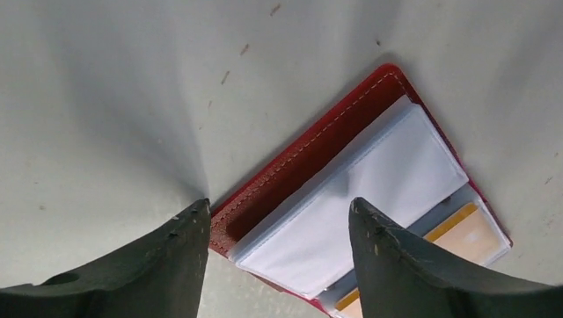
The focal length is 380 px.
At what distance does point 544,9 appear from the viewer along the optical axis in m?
0.143

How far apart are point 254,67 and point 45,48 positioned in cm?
6.1

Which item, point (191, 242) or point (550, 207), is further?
point (550, 207)

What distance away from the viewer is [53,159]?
0.125 meters

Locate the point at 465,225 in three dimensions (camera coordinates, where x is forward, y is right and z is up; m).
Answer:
(0.189, 0.093, -0.033)

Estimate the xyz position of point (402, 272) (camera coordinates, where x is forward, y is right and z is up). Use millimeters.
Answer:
(77, 25, -23)

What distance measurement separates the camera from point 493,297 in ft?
0.137

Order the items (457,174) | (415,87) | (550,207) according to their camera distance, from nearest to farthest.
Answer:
(415,87) < (457,174) < (550,207)

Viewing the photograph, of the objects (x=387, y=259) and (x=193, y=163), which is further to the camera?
(x=193, y=163)

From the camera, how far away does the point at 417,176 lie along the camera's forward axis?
161mm

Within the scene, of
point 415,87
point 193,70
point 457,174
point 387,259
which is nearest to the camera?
point 387,259

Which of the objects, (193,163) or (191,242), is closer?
(191,242)

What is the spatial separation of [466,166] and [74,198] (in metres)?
0.169

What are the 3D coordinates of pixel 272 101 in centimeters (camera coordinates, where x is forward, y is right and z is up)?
(13.5, -0.3, 2.0)

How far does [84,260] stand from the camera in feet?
0.496

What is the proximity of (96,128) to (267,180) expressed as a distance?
6.4 centimetres

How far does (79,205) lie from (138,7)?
0.075 m

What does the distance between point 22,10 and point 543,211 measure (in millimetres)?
261

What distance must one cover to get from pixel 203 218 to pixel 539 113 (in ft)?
0.521

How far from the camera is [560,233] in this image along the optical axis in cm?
23.7

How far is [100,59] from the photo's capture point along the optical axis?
11.2cm

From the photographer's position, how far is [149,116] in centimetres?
12.6

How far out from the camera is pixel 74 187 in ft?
0.434
